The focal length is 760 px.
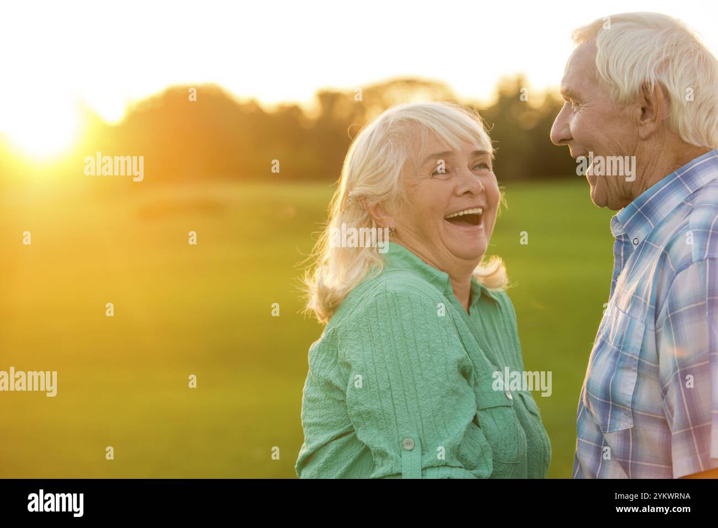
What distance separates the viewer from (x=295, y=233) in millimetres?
40250

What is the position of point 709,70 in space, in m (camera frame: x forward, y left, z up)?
(2.73, -1.26, 0.70)

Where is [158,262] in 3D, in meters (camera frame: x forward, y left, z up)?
(33.19, 8.74, 0.07)

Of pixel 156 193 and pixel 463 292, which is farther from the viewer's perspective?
pixel 156 193

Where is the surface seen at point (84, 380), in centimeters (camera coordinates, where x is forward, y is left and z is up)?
(1478, 534, -228)

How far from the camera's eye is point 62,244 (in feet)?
126

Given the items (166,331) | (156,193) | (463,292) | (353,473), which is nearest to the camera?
(353,473)

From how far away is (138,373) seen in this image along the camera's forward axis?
15.5 m

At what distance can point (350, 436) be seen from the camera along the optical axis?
9.28 feet

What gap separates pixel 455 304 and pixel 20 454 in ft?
27.2

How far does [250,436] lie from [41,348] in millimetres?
9891

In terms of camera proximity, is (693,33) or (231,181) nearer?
(693,33)

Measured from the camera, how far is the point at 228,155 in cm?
4881

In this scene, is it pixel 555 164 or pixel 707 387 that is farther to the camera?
pixel 555 164

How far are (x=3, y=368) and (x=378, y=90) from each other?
23255 millimetres

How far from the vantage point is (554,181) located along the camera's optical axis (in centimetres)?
4553

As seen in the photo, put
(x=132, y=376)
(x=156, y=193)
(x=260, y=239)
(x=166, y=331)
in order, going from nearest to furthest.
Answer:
(x=132, y=376) → (x=166, y=331) → (x=260, y=239) → (x=156, y=193)

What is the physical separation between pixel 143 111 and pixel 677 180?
42.4m

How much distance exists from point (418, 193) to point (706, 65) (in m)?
1.15

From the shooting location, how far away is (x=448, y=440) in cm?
255

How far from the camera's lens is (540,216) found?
39875 millimetres

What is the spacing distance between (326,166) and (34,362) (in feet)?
99.5

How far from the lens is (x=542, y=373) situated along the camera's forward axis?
1327 centimetres
